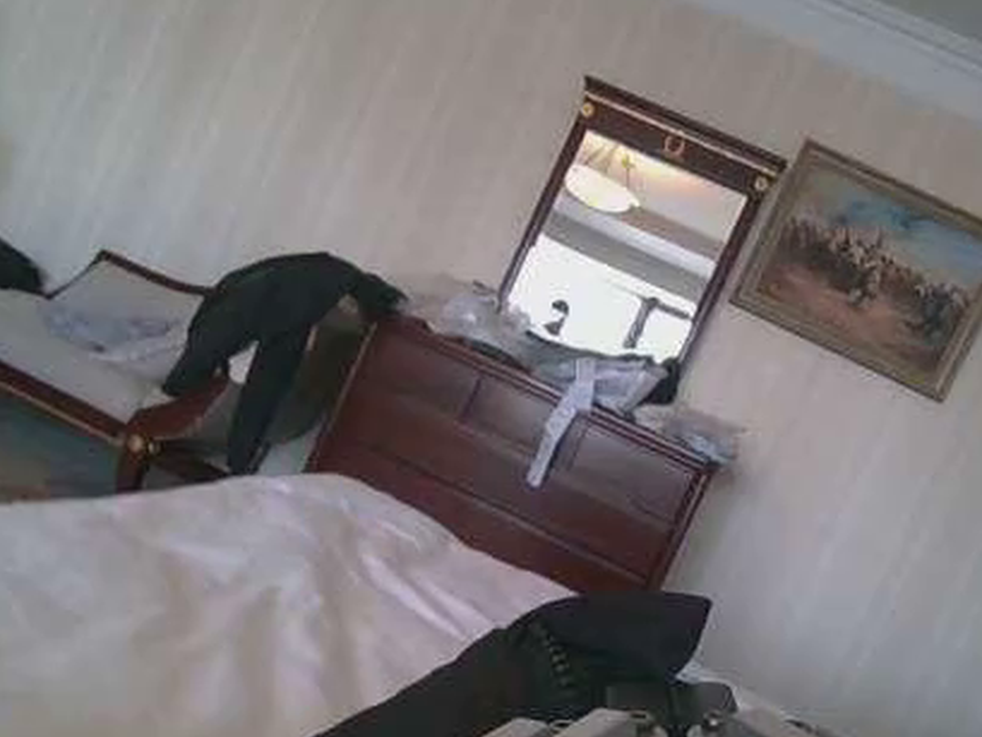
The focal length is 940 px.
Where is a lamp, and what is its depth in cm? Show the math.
Pixel: (596, 181)
Opposite edges: (565, 186), (629, 174)
Span in pixels = sqrt((629 - 565)^2 + (186 - 174)^2) = 65 px
Real span ≈ 22.5 cm
Distance from the camera = focal length * real span / span in pixels = 940 * 22.5 / 65 = 325.4 cm
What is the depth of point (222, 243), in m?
3.45
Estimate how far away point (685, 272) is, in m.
3.25
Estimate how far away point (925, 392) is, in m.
3.22
